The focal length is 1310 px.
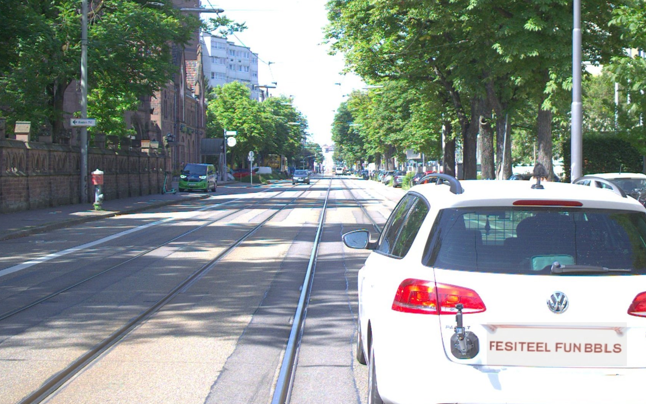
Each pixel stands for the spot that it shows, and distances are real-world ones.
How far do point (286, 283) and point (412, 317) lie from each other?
11.0 m

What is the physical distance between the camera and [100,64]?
5147 centimetres

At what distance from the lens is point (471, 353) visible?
5999 millimetres

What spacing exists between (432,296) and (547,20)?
2894cm

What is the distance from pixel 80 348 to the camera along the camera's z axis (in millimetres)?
11384

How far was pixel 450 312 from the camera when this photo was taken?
5982 millimetres

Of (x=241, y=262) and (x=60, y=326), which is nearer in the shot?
(x=60, y=326)

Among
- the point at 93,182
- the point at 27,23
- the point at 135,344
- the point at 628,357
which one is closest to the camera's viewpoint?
the point at 628,357

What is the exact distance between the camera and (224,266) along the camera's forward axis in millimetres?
19887

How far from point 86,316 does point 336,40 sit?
179 feet

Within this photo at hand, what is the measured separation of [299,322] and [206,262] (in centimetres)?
786

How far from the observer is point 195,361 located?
1037cm

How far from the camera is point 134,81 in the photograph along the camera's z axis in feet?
195

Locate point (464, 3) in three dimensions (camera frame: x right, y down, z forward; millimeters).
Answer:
(4711, -6545, 43353)

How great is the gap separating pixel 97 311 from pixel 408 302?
8403mm

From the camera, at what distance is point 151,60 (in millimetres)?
57177

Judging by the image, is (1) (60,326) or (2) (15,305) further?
(2) (15,305)

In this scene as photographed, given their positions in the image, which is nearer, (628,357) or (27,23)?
(628,357)

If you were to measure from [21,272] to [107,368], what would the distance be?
1039cm

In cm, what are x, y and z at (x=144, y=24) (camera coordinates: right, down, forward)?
(-756, -746, 5535)

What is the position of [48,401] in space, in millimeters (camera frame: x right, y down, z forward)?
(-1830, 1317, 8753)

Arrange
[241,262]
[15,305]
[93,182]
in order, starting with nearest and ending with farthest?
1. [15,305]
2. [241,262]
3. [93,182]

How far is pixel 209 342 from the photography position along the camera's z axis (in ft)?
37.2
